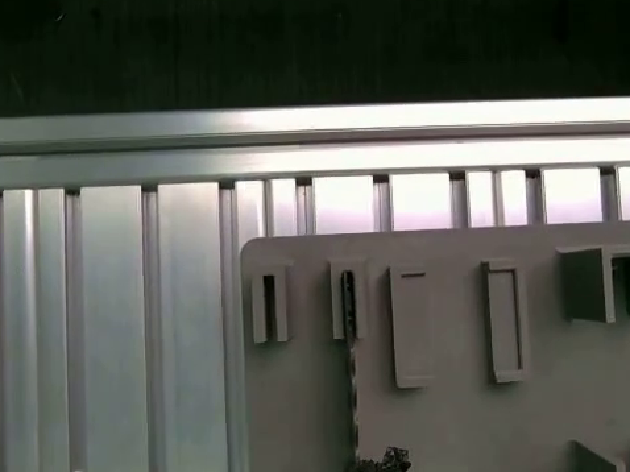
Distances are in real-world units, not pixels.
spatial distance the point at 406,52 to the point at 601,305 = 97.6 centimeters
spatial distance the point at 377,239 to the point at 502,79 = 96.7 centimeters
spatial distance the point at 215,314 to the point at 400,9 = 101.7 centimeters
the point at 601,305 depth value = 22.0 centimeters
the point at 215,314 camera range = 26.5 centimeters
the point at 400,9 camera distance = 111.1 centimeters
the point at 94,59 depth from viewpoint = 111.4 centimeters
the point at 502,79 range from camera = 109.3 centimeters
